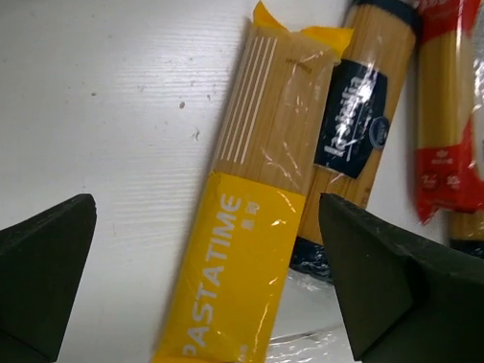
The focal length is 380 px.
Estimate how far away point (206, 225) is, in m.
0.289
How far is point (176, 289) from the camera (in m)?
0.292
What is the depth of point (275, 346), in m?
0.323
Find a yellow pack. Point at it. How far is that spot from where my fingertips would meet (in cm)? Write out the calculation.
Where the fingertips would meet: at (204, 201), depth ≈ 14.9 cm
Yellow pack: at (236, 280), depth ≈ 28.5 cm
Ahead = object depth - fingertip depth = 28.5 - 14.9 = 13.6 cm
Right of the fingertips ≈ 1.9 cm
Down from the fingertips ≈ 7.5 cm
Total distance = sqrt(ahead^2 + right^2 + down^2) = sqrt(13.6^2 + 1.9^2 + 7.5^2) = 15.6 cm
